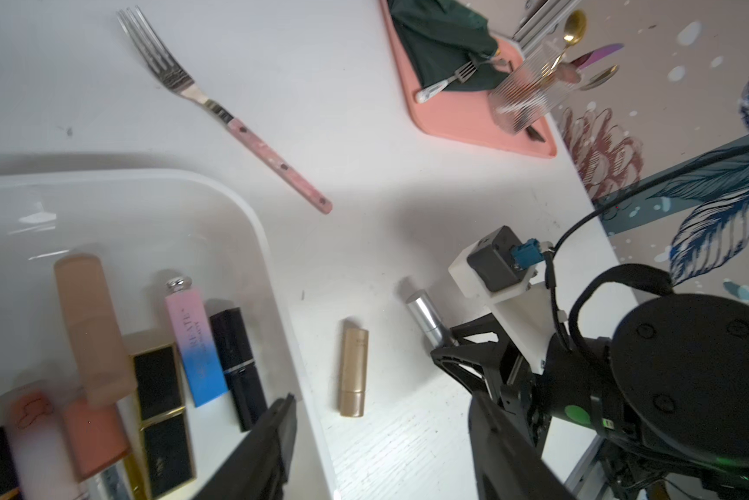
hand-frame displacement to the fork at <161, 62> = Left 19 centimetres; up 10 centimetres; forward 23 centimetres.
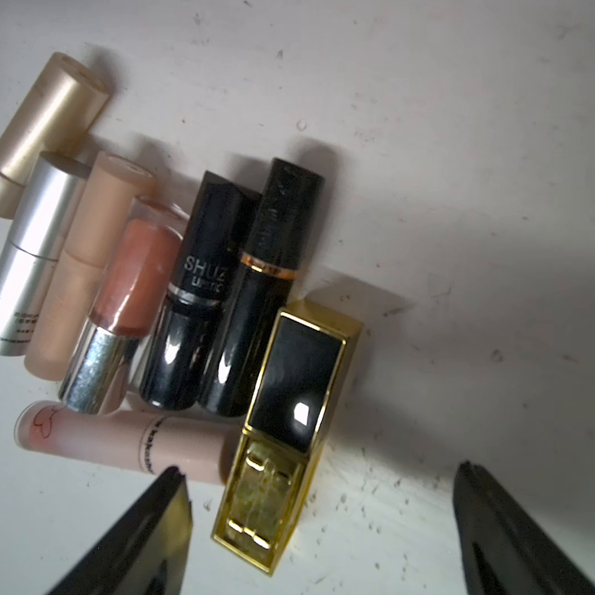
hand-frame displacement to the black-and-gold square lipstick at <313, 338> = Left 0 centimetres; up 2 centimetres; forward 3 centimetres.
